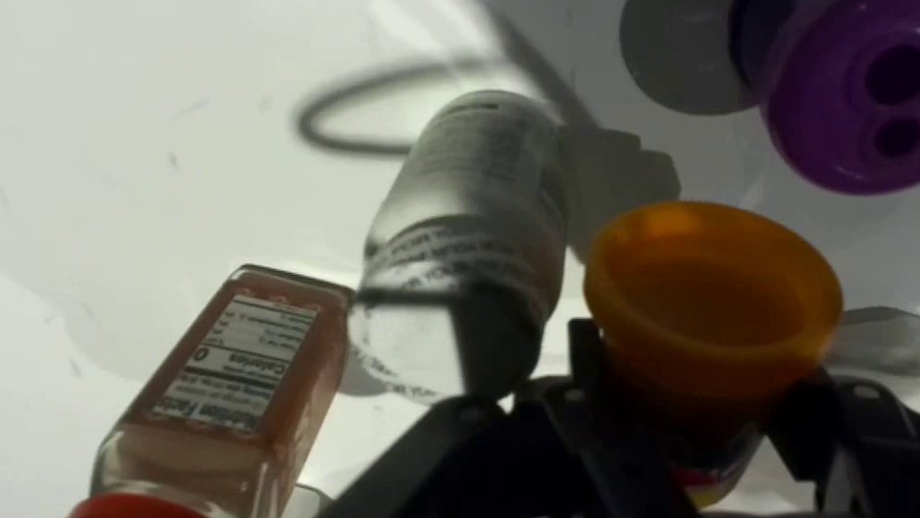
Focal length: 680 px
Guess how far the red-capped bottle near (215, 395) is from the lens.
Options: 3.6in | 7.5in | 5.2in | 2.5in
7.5in
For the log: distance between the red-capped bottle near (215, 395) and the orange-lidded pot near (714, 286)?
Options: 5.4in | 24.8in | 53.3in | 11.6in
5.4in
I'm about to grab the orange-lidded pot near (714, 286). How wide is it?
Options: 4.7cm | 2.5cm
4.7cm
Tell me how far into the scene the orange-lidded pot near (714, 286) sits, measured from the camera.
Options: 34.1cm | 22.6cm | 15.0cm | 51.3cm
15.0cm
